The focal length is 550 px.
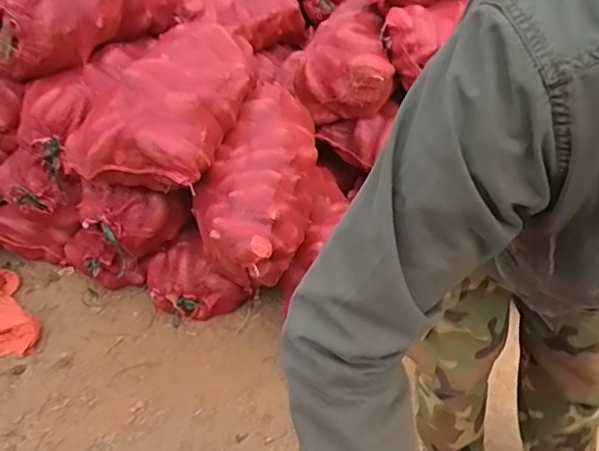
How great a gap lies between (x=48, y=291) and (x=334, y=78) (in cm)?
111.2

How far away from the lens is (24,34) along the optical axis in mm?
1376

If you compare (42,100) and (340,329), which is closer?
(340,329)

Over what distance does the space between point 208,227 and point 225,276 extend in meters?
0.207

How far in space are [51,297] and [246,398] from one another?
0.721 metres

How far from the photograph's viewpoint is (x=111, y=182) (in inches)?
54.26

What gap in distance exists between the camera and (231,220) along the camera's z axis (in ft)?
4.432

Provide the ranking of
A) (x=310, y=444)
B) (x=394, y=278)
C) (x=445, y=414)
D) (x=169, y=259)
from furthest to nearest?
(x=169, y=259)
(x=445, y=414)
(x=310, y=444)
(x=394, y=278)

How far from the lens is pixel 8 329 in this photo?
1.630 m

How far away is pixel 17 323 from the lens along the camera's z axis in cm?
163.2

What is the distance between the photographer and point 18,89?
1457 mm

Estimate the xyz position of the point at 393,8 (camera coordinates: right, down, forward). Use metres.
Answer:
(0.278, -0.642, 1.635)

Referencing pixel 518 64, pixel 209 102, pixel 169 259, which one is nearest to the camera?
pixel 518 64

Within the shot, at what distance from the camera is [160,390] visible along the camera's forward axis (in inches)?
59.12

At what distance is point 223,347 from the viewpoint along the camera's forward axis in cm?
159.1

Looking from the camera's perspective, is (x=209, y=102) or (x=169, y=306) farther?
(x=169, y=306)

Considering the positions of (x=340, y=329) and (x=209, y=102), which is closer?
(x=340, y=329)

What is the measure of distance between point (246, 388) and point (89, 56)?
1.018 m

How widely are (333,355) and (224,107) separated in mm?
1145

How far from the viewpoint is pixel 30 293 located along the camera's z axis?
5.661 feet

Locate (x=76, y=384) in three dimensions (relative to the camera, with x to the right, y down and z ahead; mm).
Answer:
(-624, 444, 1538)

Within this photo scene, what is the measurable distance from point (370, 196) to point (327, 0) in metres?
2.198

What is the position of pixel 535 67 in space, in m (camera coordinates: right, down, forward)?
(0.144, -0.096, 0.340)
